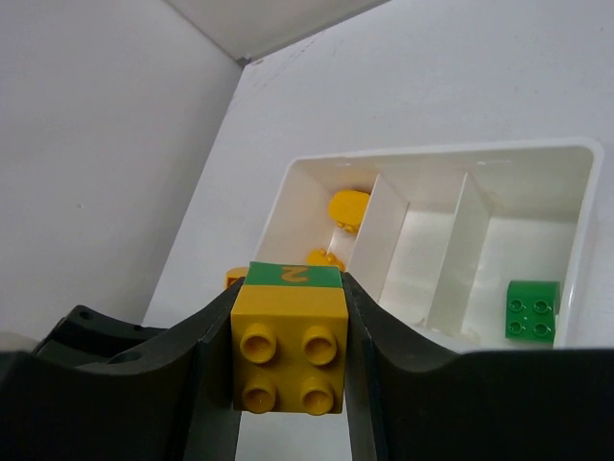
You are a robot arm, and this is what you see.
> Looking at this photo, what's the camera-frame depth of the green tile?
approximately 12.3 cm
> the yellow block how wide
approximately 3.0 cm
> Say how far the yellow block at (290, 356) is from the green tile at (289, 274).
approximately 3.0 cm
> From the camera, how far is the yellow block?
approximately 10.0 cm
